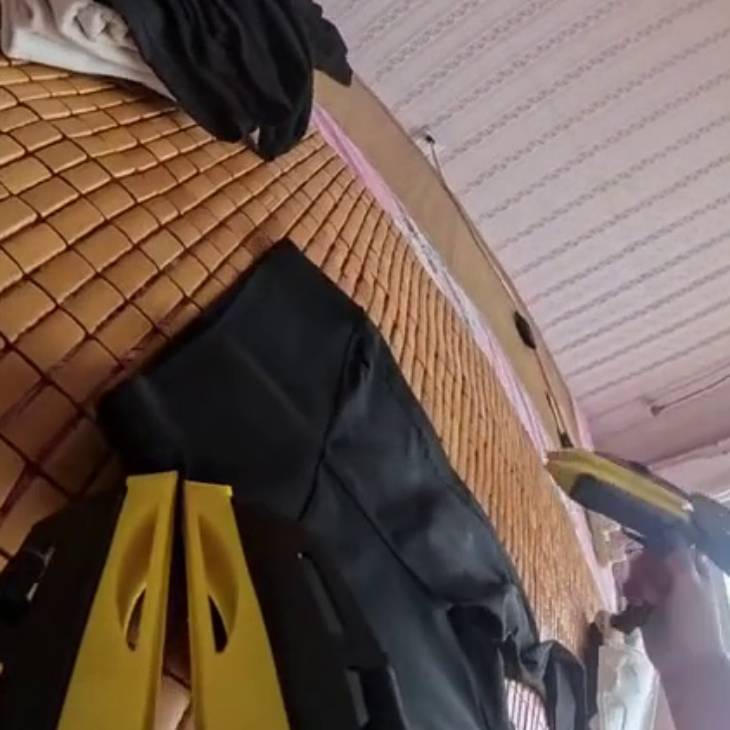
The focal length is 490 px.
Measured from the camera, the spot at column 398, row 168 is 125 centimetres away.
From where the picture was taken, the spot at column 402, row 146 is about 149 centimetres away.
The range from the camera to the spot at column 566, row 379 is 211 centimetres.
The spot at column 175, row 407 lies at roughly 26 centimetres from the camera.
The camera is separated from the spot at column 569, row 422 by 171 centimetres.
